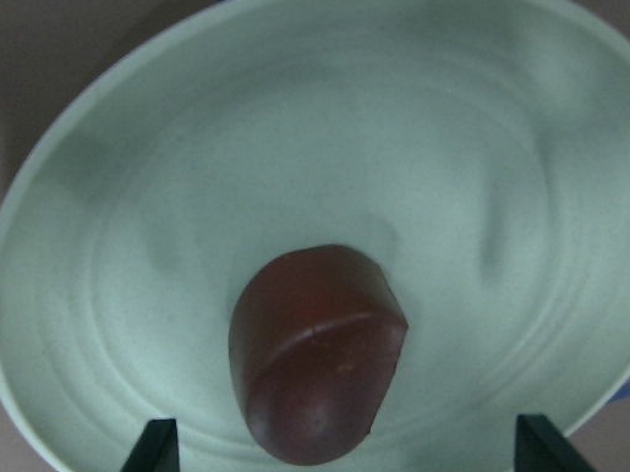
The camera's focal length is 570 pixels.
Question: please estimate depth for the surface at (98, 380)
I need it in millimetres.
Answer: 174

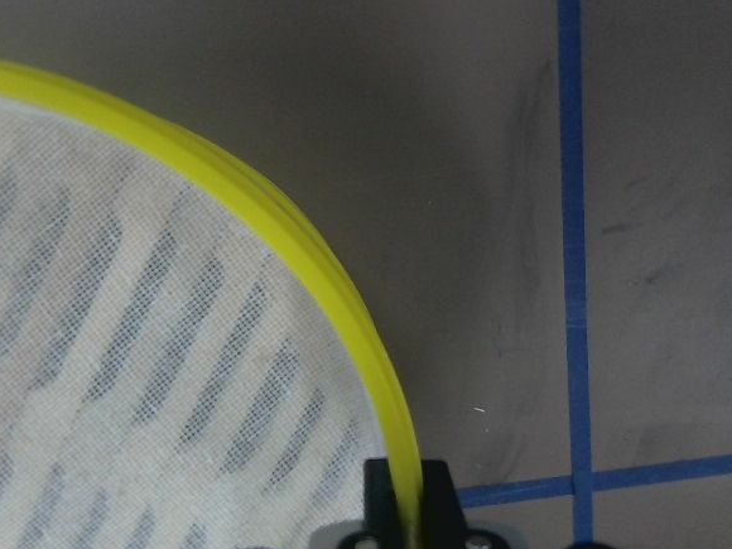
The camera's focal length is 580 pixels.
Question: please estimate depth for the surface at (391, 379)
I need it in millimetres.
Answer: 133

